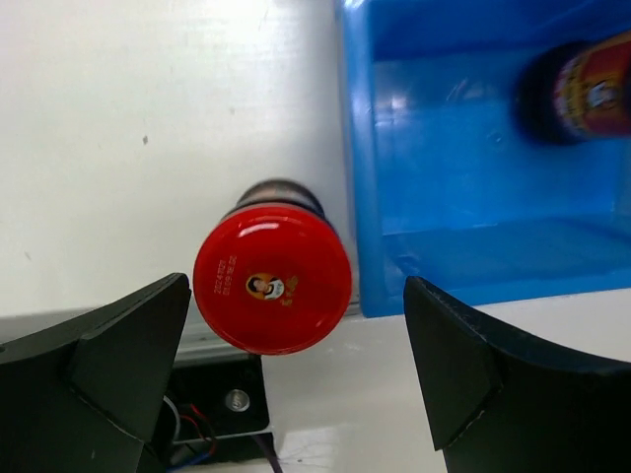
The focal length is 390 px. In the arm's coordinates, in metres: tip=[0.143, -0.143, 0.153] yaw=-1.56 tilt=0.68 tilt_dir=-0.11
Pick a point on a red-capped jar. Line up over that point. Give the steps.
Red-capped jar: pixel (272, 281)
Going straight down, the gripper lands at: (293, 277)
Error right in the picture ~ -0.008 m
Error up in the picture ~ -0.001 m
Picture right, in the arm's axes = (cos(yaw), sin(yaw)) = (cos(-1.56), sin(-1.56)) = (0.011, -1.000)
Picture up, in the arm's axes = (-sin(yaw), cos(yaw)) = (1.000, 0.011)
Move = error right * picture right + error up * picture up = -0.008 * (0.011, -1.000) + (-0.001) * (1.000, 0.011) = (-0.001, 0.008) m
Goal = tip + move = (0.143, -0.143) + (-0.001, 0.008) = (0.142, -0.135) m
Length of the move = sqrt((-0.001)**2 + 0.008**2) = 0.008 m
Lined up to begin with (within 0.02 m)? 0.008 < 0.02, so yes
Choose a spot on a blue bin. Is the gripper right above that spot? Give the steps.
Blue bin: pixel (467, 206)
Going straight down, the gripper lands at: (293, 277)
Error right in the picture ~ 0.138 m
Error up in the picture ~ 0.013 m
Picture right, in the arm's axes = (cos(yaw), sin(yaw)) = (cos(-1.56), sin(-1.56)) = (0.011, -1.000)
Picture up, in the arm's axes = (-sin(yaw), cos(yaw)) = (1.000, 0.011)
Move = error right * picture right + error up * picture up = 0.138 * (0.011, -1.000) + 0.013 * (1.000, 0.011) = (0.015, -0.138) m
Goal = tip + move = (0.143, -0.143) + (0.015, -0.138) = (0.158, -0.281) m
Length of the move = sqrt(0.015**2 + (-0.138)**2) = 0.139 m
Lined up (within 0.02 m)? 0.139 >= 0.02, so no
